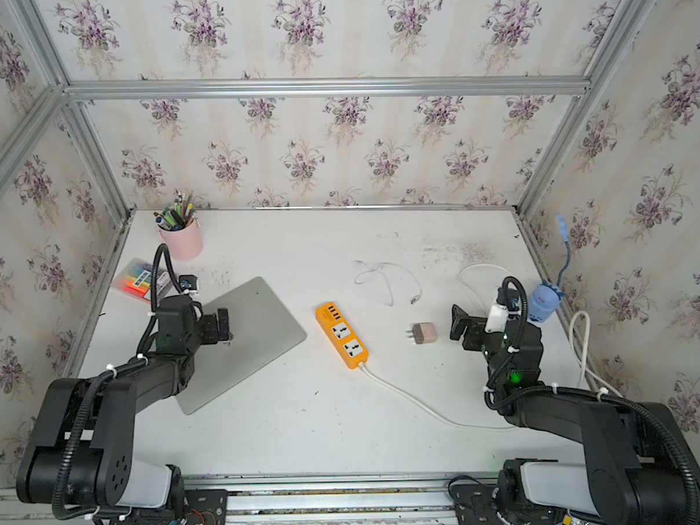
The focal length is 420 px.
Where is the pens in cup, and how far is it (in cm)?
(182, 213), 104.9 cm
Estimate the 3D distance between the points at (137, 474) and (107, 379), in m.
0.152
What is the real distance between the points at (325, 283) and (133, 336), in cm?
47.8
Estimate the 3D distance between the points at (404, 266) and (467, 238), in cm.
21.1
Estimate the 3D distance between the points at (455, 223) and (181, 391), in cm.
87.2
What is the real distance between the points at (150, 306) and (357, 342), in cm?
44.2
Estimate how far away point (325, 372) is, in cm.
90.7
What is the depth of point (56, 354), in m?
0.947
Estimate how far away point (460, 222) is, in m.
1.206
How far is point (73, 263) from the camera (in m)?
0.969
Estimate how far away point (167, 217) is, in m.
1.022
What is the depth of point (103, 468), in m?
0.428
